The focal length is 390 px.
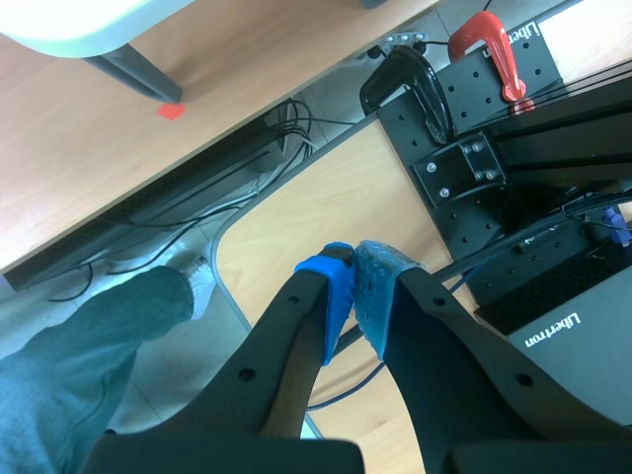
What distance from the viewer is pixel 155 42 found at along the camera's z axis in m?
0.41

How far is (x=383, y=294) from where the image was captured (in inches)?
4.31

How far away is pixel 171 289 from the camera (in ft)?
3.41

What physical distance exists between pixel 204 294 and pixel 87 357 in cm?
39.9

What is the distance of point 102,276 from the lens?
1.20 meters

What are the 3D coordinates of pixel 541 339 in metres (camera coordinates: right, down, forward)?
(0.219, 0.093, 0.380)

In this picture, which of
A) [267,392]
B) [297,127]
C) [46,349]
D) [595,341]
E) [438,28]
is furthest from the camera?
[438,28]

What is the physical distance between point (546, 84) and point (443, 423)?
0.44m

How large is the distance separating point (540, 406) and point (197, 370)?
135.6 centimetres

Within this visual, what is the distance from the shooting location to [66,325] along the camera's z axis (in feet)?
2.65

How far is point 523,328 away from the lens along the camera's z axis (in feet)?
1.24

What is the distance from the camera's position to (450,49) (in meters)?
0.47

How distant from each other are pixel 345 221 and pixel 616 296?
0.915ft

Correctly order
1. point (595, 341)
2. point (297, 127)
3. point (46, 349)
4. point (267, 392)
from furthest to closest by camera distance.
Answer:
point (297, 127)
point (46, 349)
point (595, 341)
point (267, 392)

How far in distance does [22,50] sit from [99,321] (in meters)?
0.59

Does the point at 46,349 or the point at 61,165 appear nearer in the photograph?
the point at 61,165

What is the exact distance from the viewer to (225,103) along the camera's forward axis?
0.42m

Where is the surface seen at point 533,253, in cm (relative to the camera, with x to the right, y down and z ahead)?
(24.5, 1.0, 44.1)

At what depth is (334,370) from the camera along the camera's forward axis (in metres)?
0.45

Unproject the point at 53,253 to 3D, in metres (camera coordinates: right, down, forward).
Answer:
(-0.414, 0.013, 0.600)

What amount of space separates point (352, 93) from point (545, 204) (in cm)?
82.8

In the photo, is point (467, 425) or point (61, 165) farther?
point (61, 165)

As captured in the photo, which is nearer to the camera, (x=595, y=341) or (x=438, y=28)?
(x=595, y=341)
